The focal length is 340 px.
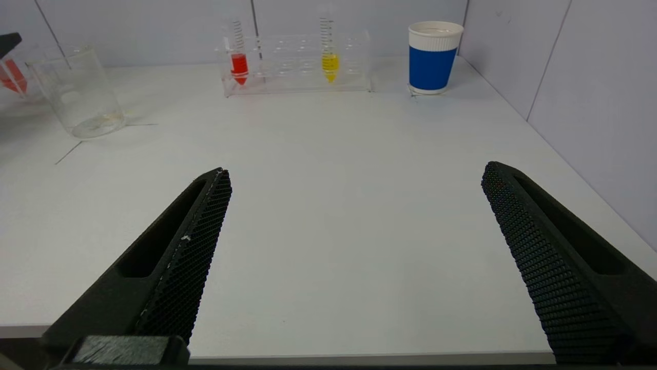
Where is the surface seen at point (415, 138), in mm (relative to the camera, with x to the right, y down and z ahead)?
(106, -64, 418)

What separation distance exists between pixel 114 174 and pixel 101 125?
118mm

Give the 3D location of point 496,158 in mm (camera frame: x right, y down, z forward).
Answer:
(189, -35, 379)

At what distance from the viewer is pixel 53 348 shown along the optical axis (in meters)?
0.06

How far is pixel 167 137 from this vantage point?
44.2 cm

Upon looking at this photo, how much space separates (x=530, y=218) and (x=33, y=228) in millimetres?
406

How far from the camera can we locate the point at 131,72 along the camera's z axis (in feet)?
2.16

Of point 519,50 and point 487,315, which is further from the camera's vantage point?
point 519,50

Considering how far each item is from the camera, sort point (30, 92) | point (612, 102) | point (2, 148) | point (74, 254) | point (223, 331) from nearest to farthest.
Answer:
point (223, 331)
point (74, 254)
point (612, 102)
point (2, 148)
point (30, 92)

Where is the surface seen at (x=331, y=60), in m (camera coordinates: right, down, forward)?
(0.001, -0.198, 0.514)

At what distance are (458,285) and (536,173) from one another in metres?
0.19

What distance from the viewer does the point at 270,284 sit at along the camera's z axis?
256 mm

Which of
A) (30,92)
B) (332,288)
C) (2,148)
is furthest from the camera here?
(30,92)

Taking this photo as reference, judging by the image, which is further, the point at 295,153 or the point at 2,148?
the point at 2,148

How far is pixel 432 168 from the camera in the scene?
1.205ft

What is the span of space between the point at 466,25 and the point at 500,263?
53.5 centimetres

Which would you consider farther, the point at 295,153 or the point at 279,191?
the point at 295,153

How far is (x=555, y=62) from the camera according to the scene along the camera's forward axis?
38.3 centimetres

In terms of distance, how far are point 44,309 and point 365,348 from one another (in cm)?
23.6

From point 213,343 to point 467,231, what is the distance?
0.22 metres

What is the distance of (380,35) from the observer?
650 mm

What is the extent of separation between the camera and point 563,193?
1.075 ft

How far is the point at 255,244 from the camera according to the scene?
28.9 centimetres
